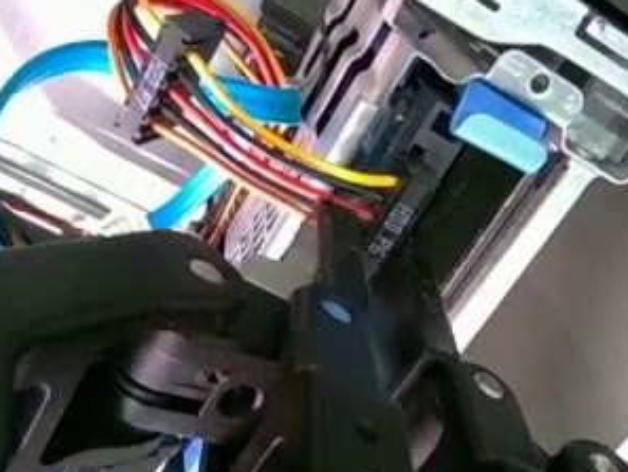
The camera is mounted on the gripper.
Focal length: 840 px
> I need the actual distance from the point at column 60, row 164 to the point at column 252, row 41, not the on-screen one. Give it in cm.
13.9 cm
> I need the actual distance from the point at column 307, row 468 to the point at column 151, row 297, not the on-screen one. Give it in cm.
3.1 cm
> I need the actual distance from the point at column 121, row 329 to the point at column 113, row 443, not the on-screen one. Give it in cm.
1.9 cm
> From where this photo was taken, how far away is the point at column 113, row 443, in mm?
106 mm
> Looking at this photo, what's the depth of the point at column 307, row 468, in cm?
8.1 cm
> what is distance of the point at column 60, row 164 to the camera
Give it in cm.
30.6 cm
